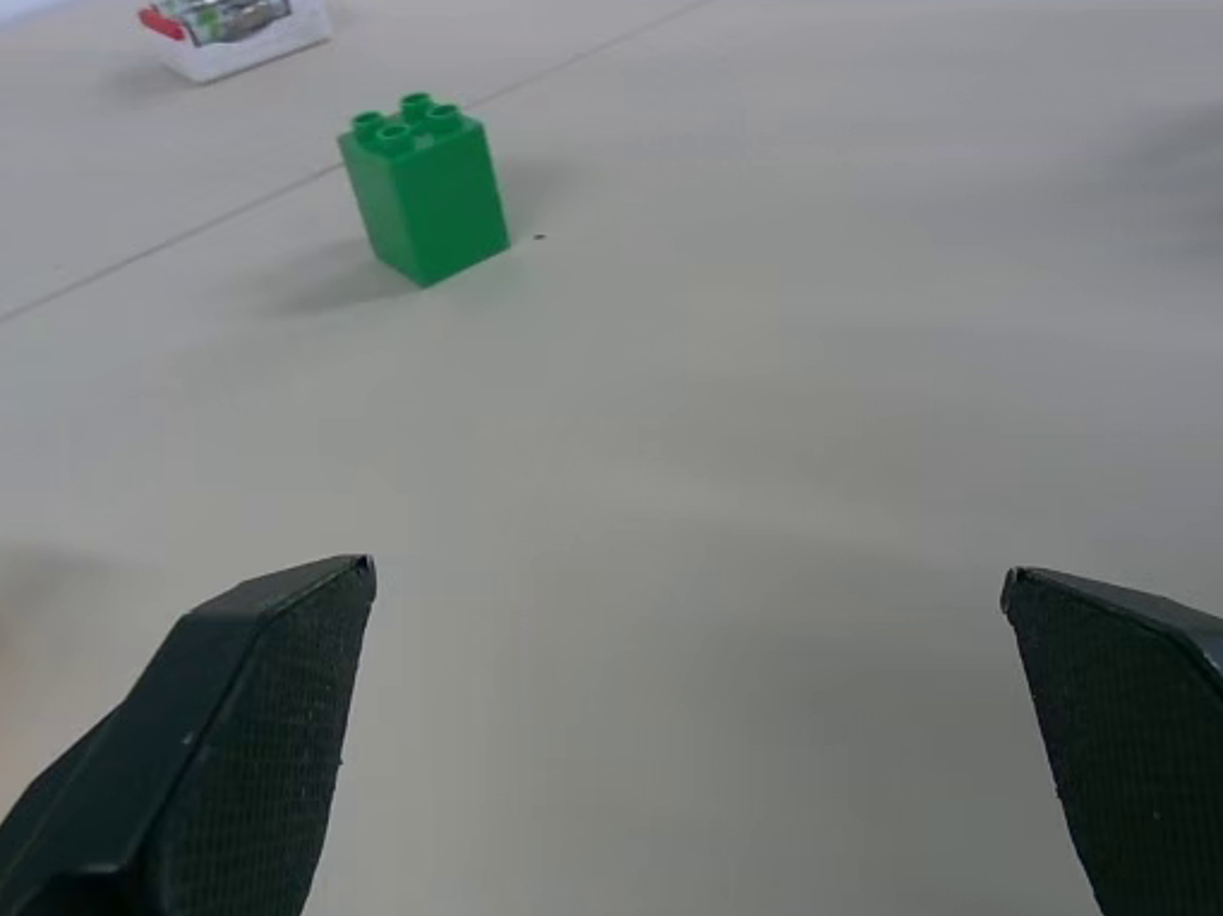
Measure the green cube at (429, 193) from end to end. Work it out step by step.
Physical size ~ 5.1 cm
Endpoints: (400, 105), (455, 271)
Size in pixels = sqrt((455 - 400)**2 + (271 - 105)**2) = 175 px
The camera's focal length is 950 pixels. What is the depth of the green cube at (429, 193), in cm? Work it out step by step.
Depth = focal length * physical size / size in pixels = 950 * 5.1 / 175 = 27.7 cm
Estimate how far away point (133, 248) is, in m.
0.34
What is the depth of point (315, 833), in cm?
8.3
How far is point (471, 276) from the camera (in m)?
0.28
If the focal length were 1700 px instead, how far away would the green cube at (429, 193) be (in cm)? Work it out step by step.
Depth = focal length * physical size / size in pixels = 1700 * 5.1 / 175 = 49.5 cm
